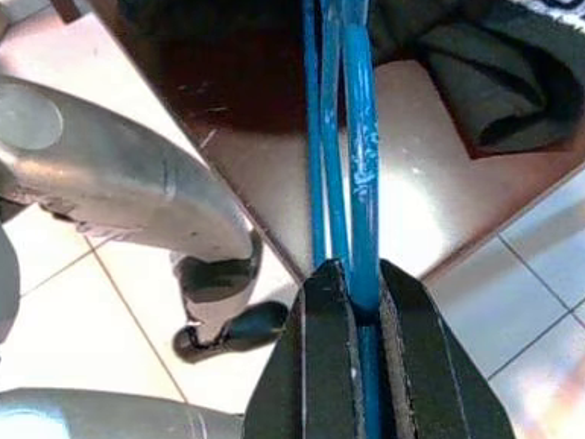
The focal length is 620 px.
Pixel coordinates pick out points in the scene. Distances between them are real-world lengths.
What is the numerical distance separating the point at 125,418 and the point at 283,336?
1.100 feet

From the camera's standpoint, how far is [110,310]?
1.01m

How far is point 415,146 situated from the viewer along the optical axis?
285mm

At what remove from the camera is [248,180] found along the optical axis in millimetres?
293

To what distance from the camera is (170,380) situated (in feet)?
3.15

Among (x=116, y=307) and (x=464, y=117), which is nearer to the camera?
(x=464, y=117)

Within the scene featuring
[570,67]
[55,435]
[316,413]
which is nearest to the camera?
[316,413]

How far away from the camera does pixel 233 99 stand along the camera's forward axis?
31.0 cm

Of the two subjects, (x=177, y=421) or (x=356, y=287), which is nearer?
(x=356, y=287)

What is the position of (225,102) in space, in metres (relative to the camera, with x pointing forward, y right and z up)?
(0.309, -0.034, 0.060)

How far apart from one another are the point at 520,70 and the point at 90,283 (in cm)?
90.3

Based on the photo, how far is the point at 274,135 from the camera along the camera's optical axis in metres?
0.30

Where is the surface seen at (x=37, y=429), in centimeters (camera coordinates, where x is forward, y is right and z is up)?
(33.3, -13.6, -11.1)

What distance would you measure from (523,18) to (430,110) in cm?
5.7

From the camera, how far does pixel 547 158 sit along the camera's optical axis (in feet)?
0.90

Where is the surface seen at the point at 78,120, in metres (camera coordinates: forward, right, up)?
(0.438, -0.153, 0.071)

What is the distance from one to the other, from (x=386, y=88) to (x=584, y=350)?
2.498ft

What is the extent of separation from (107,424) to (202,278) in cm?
30.1

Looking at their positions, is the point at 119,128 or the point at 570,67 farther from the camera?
the point at 119,128

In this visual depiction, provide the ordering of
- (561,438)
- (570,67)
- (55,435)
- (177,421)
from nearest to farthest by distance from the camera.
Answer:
(570,67) → (55,435) → (177,421) → (561,438)

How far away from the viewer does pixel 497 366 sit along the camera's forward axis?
0.91 m

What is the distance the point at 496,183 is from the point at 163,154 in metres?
0.31

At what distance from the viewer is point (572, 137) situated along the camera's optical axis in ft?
0.91
